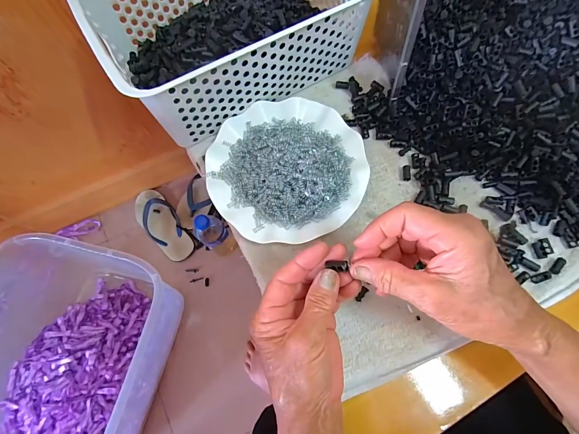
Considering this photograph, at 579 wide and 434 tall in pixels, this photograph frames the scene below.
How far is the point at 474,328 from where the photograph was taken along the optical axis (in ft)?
0.663

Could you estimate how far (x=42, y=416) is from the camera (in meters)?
0.646

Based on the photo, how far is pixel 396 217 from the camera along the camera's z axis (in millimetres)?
221

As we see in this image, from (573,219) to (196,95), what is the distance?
0.438 metres

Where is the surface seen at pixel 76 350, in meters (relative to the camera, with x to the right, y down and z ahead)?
(-0.479, 0.301, 0.688)

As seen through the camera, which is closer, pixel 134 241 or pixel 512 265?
pixel 512 265

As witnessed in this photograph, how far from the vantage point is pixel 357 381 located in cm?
29.9

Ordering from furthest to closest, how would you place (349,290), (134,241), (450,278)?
(134,241), (349,290), (450,278)

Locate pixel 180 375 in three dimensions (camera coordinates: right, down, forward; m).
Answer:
(-0.267, 0.389, 0.752)

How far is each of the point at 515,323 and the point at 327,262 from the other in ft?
0.432

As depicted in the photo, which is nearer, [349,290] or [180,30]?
[349,290]

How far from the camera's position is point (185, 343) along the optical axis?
781 mm

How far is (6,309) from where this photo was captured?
791 mm

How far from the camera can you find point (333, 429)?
24.0 centimetres

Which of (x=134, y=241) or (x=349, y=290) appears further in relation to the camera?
(x=134, y=241)

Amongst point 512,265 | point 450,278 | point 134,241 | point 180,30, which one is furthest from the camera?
point 134,241

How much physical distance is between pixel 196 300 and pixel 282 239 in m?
0.577

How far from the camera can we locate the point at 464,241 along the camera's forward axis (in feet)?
0.642

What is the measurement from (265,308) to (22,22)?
53.6cm

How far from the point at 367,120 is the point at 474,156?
0.135m

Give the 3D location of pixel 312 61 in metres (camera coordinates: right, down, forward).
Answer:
(0.028, -0.191, 0.377)

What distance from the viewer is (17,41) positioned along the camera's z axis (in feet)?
1.482

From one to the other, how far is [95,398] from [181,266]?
33.4 cm
